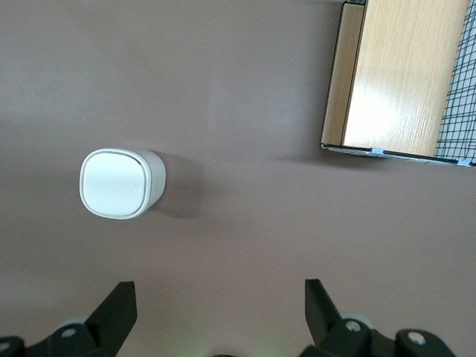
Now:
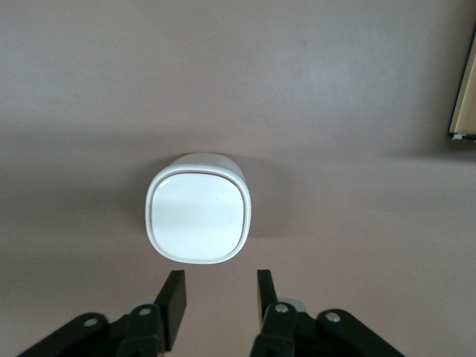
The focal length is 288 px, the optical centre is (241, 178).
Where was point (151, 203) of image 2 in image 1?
[83, 172]
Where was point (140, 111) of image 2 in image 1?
[95, 116]
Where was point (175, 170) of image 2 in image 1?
[100, 150]
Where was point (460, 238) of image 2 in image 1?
[338, 230]
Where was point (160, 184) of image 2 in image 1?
[89, 159]
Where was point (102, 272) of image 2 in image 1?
[57, 237]
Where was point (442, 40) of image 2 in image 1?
[310, 77]
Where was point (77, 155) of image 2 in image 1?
[49, 145]
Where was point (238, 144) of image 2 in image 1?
[163, 144]
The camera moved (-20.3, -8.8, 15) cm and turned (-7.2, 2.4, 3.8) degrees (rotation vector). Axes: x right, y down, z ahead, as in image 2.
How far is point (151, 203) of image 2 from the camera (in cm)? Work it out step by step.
In image 1: (83, 172)
Lens distortion: small
Without the rotation = (83, 172) rotated by (7.2, -2.4, -3.8) degrees = (64, 146)
Shift in x = 64 - 151 = -87 px
Pixels from centre = 64 - 241 = -177 px
Depth = (focal length * move right - pixels from centre * move ahead) / shift = (288 * (-20.3) - (-177) * 15) / (-87) = (-5846.4 - (-2655)) / (-87) = -3191.4 / (-87) = 36.7 cm
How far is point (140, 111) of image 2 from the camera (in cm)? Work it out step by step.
In image 1: (95, 116)
Lens distortion: small
Without the rotation = (95, 116) rotated by (7.2, -2.4, -3.8) degrees = (69, 86)
Shift in x = 69 - 140 = -71 px
Pixels from centre = 69 - 241 = -172 px
Depth = (focal length * move right - pixels from centre * move ahead) / shift = (288 * (-20.3) - (-172) * 15) / (-71) = (-5846.4 - (-2580)) / (-71) = -3266.4 / (-71) = 46.0 cm
